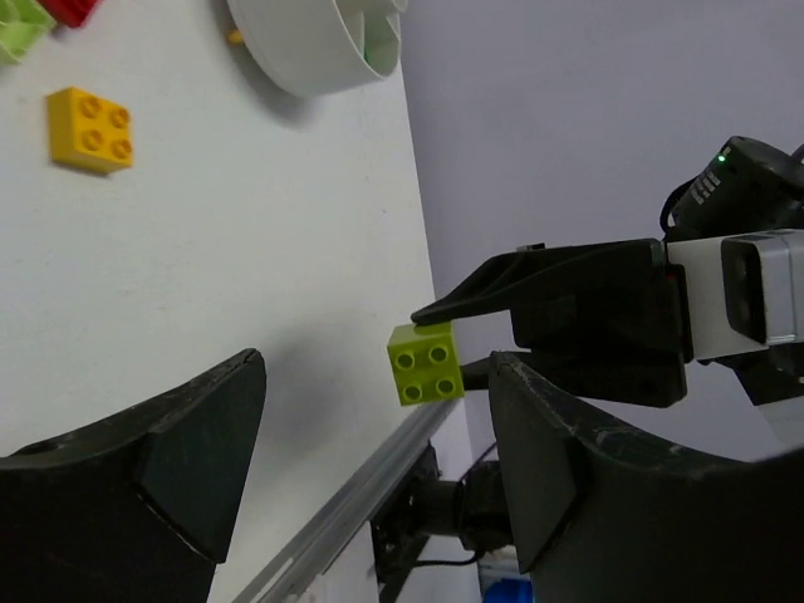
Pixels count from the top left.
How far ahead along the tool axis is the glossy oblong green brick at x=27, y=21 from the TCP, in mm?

About 147 millimeters.

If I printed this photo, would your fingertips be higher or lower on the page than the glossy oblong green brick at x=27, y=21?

Lower.

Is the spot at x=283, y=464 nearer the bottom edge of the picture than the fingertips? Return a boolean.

True.

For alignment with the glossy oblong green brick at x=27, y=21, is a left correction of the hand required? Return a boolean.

True

